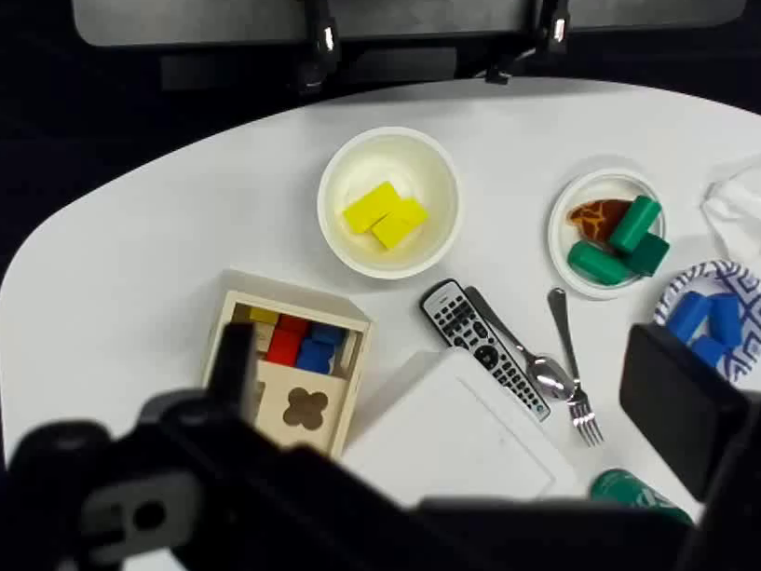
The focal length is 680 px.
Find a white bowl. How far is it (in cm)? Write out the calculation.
Pixel: (425, 169)
Endpoints: (388, 128), (388, 279)
Apparent span = 279 − 128 = 151 px
Real span ≈ 15.5 cm
Depth = focal length × real span / apparent span = 680 × 15.5 / 151 = 69.8 cm
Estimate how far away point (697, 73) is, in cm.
155.0
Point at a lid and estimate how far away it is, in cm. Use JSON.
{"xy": [275, 415], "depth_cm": 66.4}
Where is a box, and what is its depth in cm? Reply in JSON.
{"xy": [305, 294], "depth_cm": 70.6}
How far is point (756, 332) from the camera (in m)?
0.806
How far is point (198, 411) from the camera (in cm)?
11.6
